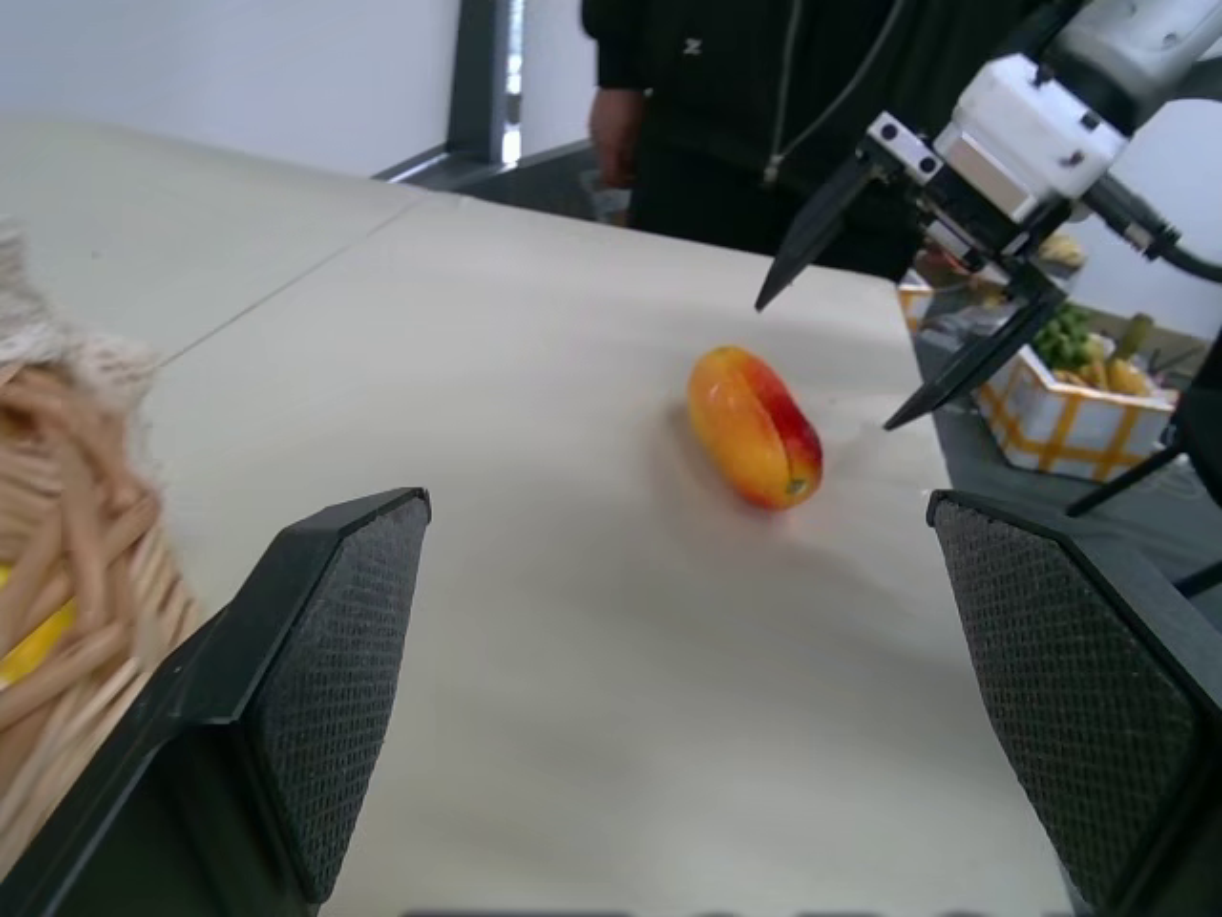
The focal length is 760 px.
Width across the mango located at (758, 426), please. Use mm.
43
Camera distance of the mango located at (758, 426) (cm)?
30.7
